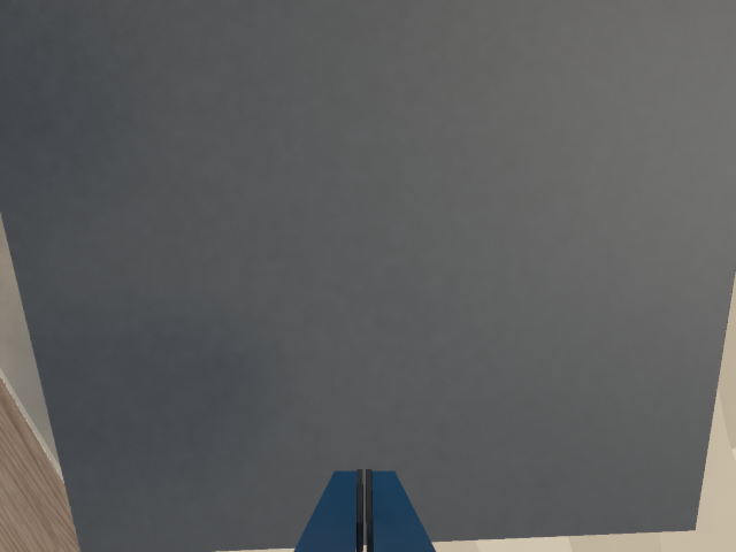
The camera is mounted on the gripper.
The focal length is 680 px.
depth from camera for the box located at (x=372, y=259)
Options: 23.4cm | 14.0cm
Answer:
23.4cm
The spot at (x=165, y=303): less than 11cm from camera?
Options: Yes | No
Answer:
No
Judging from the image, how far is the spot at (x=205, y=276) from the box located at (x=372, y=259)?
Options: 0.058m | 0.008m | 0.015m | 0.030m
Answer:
0.058m
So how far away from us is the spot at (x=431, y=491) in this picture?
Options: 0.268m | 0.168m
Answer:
0.268m
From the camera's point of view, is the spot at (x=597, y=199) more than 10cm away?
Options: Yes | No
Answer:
Yes
